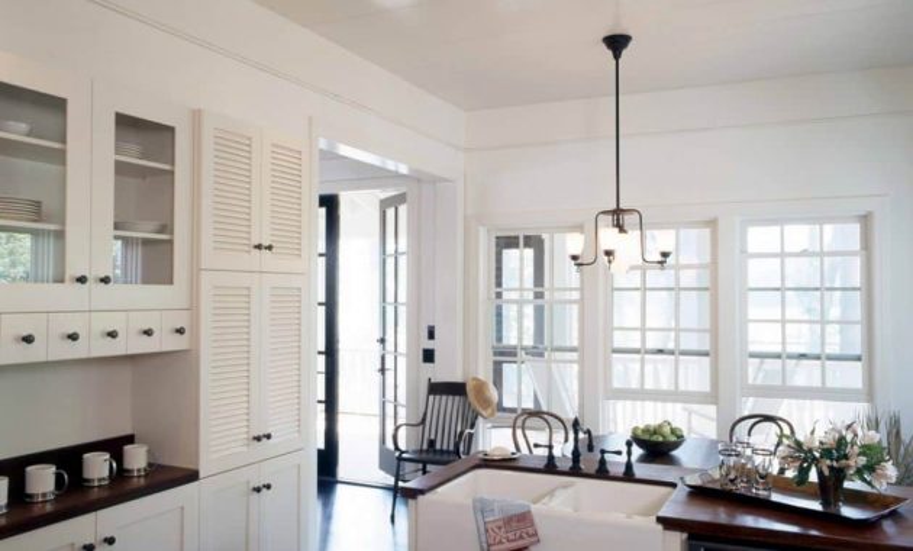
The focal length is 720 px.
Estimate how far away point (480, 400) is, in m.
5.227
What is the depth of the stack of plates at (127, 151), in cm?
271.5
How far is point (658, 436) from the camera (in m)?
3.752
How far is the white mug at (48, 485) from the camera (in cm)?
244.5
